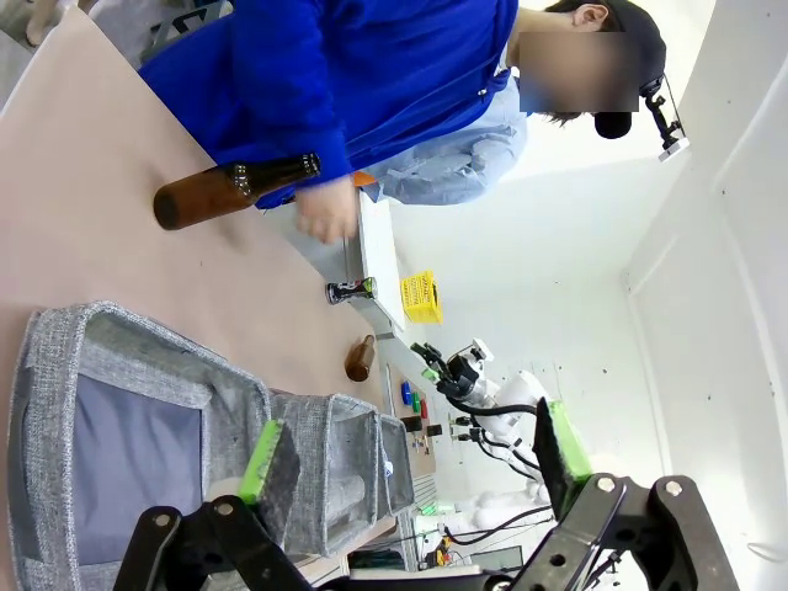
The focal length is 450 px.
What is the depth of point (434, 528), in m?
1.917
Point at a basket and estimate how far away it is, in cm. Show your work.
Position in the image: (420, 289)
Edges: (415, 274), (425, 323)
Size in the image = √((425 - 415)² + (323 - 274)²) = 50 px
True size ≈ 28.2 cm
Distance from the camera = focal length × true size / size in the image = 450 × 28.2 / 50 = 253.8 cm
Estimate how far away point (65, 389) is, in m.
0.210
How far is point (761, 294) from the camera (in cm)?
166.9
